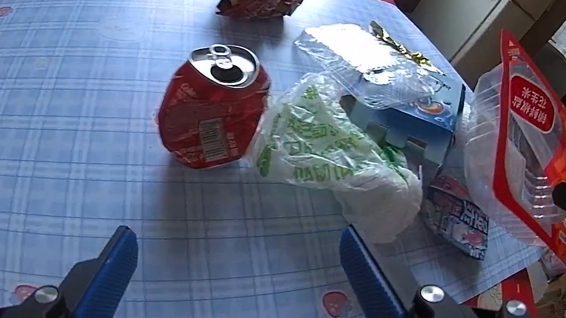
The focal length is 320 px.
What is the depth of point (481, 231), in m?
0.306
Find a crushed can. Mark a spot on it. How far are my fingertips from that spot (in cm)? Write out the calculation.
Where the fingertips would meet: pixel (240, 232), depth ≈ 13.1 cm
Crushed can: pixel (212, 111), depth ≈ 23.0 cm
Ahead = object depth - fingertip depth = 23.0 - 13.1 = 9.9 cm
Right of the fingertips ≈ -2.0 cm
Down from the fingertips ≈ -6.2 cm
Straight-line distance = √(ahead² + right² + down²) = √(9.9² + (-2.0)² + (-6.2)²) = 11.9 cm
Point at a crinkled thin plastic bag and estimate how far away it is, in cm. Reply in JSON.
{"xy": [332, 160], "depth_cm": 25.6}
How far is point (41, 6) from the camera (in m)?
0.341
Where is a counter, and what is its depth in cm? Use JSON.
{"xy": [32, 126], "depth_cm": 25.6}
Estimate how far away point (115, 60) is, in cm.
32.3
